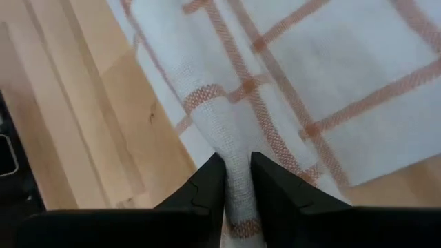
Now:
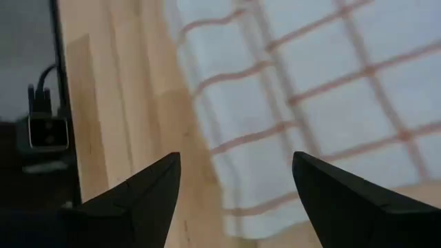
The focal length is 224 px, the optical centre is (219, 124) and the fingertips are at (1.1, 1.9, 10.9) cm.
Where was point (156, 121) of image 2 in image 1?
[111, 110]
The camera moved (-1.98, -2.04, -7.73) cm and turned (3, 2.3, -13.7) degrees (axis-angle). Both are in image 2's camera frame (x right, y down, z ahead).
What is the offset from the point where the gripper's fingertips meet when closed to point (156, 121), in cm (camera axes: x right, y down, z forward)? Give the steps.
Same point in image 1: (111, 110)
Lens distortion: small
Corrected for the turn = (111, 110) rotated by (-3, -2.3, 13.7) degrees = (105, 95)
Shift in x = 105 − 156 = -51 px
Pixels from centre = 105 − 219 = -114 px
Depth = (focal length × move right − pixels from centre × move ahead) ÷ shift = (224 × (-1.98) − (-114) × (-7.73)) ÷ (-51) = (-443.52 − 881.22) ÷ (-51) = -1324.74 ÷ (-51) = 26.0 cm
Right of the camera = (x − centre x) × depth ÷ focal length = (156 − 219) × 26.0 ÷ 224 = -7.3 cm
Down from the camera = (y − centre y) × depth ÷ focal length = (121 − 124) × 26.0 ÷ 224 = -0.3 cm
Offset = (right, down, depth) − fingertips = (-7.3, -0.3, 26.0) − (1.1, 1.9, 10.9) = (-8.4, -2.2, 15.1) cm
If I closed now, would that point be between the fingertips? no
